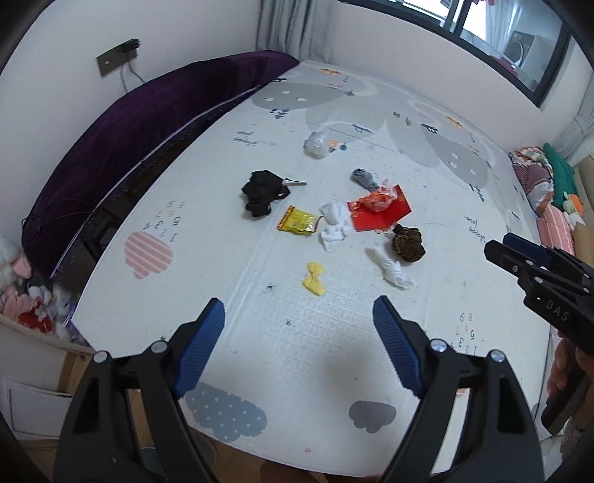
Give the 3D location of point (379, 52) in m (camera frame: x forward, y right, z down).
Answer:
(0.972, 0.497, -1.152)

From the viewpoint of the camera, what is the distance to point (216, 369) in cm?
34.8

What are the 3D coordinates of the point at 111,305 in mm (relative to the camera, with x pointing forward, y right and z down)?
(367, -418, 144)

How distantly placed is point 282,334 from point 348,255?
0.723 feet

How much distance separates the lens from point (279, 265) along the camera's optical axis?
18.17 inches

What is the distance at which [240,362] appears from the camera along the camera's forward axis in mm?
362

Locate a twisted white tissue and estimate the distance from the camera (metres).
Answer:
[390, 269], 0.457 metres

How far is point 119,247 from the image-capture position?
1.430ft

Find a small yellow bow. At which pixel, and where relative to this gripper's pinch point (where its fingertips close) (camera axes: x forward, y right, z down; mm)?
[315, 279], offset (324, 34, 42)

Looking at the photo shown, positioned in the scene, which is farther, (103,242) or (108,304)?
(103,242)

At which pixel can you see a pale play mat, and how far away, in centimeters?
[259,260], 46.1 centimeters

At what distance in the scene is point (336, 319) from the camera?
419mm

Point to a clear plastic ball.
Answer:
(317, 143)

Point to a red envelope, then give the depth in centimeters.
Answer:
(382,215), 54.4 centimeters

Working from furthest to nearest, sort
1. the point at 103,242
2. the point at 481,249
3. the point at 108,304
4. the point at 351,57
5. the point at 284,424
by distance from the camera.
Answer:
the point at 351,57
the point at 481,249
the point at 103,242
the point at 108,304
the point at 284,424

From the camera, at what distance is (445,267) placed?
1.635ft

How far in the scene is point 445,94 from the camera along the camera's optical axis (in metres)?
0.985

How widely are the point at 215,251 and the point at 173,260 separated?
0.327ft

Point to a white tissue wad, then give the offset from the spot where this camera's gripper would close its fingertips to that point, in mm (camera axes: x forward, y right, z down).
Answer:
[334,222], offset (376, 82, -76)

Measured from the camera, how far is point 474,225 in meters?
0.578

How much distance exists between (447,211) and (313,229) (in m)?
0.440

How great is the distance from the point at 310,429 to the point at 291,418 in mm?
43

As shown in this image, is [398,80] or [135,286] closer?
[135,286]
